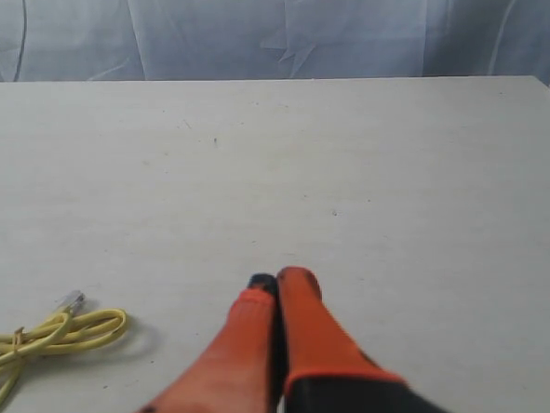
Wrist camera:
Give the depth of the spot at (388,380) relative to the camera. 7.0cm
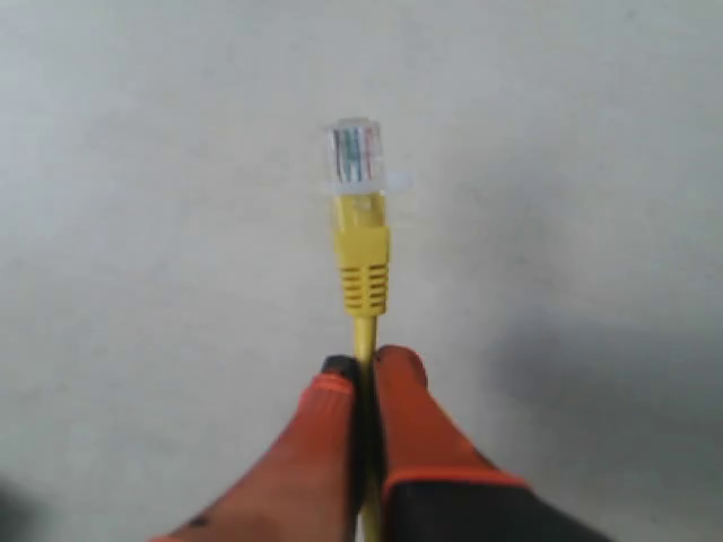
Give the depth of the spot at (447,154) relative to the camera. 14.6cm
